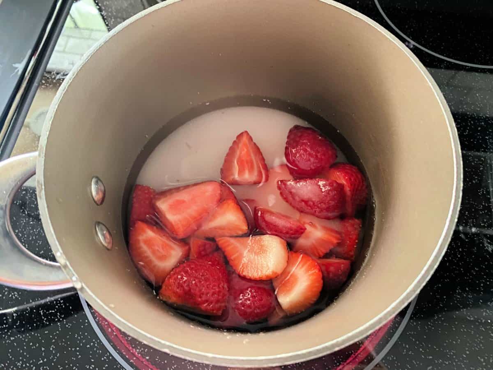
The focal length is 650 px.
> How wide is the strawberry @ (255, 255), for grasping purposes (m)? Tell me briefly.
roughly 0.023m
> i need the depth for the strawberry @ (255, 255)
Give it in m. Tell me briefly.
Depth: 0.346m.
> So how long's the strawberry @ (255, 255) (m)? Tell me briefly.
I'd put the strawberry @ (255, 255) at 0.037m.
